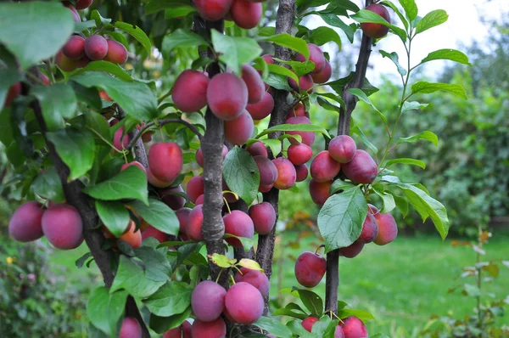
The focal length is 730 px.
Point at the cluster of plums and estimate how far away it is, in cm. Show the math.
Position in the image: (47, 224)
Endpoints: (10, 219), (82, 228)
Apparent size = √((82 - 10)² + (228 - 219)²) = 73 px
True size ≈ 6.7 cm
Depth = focal length · true size / apparent size = 730 · 6.7 / 73 = 67.0 cm
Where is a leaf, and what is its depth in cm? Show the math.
Position in the image: (123, 93)
Endpoints: (73, 75), (158, 111)
Apparent size = √((158 - 73)² + (111 - 75)²) = 92 px
True size ≈ 8.5 cm
Depth = focal length · true size / apparent size = 730 · 8.5 / 92 = 67.4 cm
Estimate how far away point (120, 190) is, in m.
0.657
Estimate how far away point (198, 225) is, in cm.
73.2
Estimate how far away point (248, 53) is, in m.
0.610
